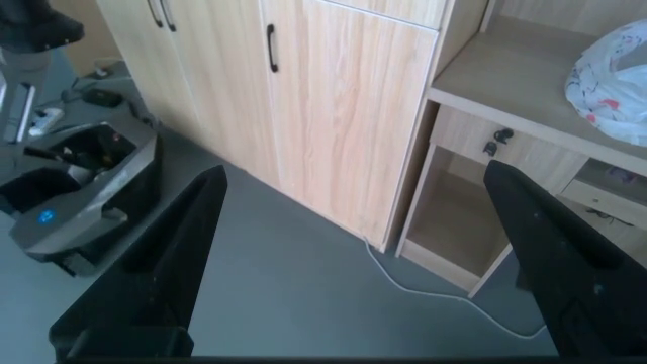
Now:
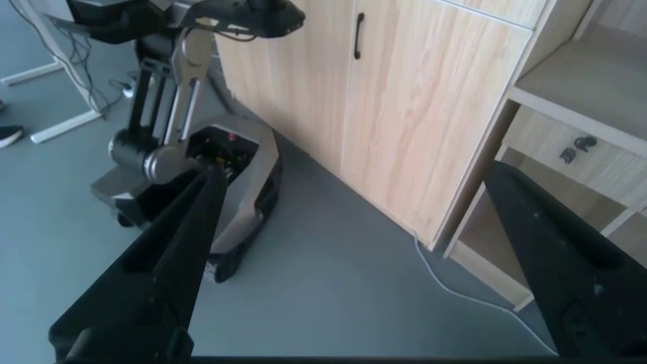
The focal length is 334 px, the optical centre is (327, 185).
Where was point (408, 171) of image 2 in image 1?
[347, 179]
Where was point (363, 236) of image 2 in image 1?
[313, 249]
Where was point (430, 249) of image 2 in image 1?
[381, 251]
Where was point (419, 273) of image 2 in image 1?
[374, 278]
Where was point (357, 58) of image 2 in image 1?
[275, 71]
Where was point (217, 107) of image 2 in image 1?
hidden
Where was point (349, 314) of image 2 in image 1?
[309, 335]
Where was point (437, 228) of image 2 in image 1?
[384, 230]
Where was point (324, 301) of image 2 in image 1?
[281, 327]
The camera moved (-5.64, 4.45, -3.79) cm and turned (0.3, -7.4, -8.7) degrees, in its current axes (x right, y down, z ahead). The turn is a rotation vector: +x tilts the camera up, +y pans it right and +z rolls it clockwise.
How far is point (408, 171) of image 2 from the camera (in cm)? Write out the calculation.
Same point in image 1: (347, 179)
Lens distortion: small
With the camera's turn undone = (347, 179) rotated by (-0.3, 7.4, 8.7) degrees = (391, 187)
Disparity in x = 391 - 408 = -17 px
Pixels from centre = 391 - 327 = 64 px
Depth = (focal length · move right - pixels from centre · move ahead) / disparity = (334 · (-5.64) - 64 · (-3.79)) / (-17) = (-1883.76 - (-242.56)) / (-17) = -1641.2 / (-17) = 96.5 cm
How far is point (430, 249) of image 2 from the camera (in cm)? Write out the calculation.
Same point in image 1: (381, 251)
Lens distortion: small
With the camera's turn undone = (381, 251) rotated by (-0.3, 7.4, 8.7) degrees = (415, 266)
Disparity in y = 266 - 249 = 17 px
Pixels from centre = 266 - 185 = 81 px
Depth = (focal length · move down - pixels from centre · move ahead) / disparity = (334 · 4.45 - 81 · (-3.79)) / 17 = (1486.3 - (-306.99)) / 17 = 1793.29 / 17 = 105.5 cm
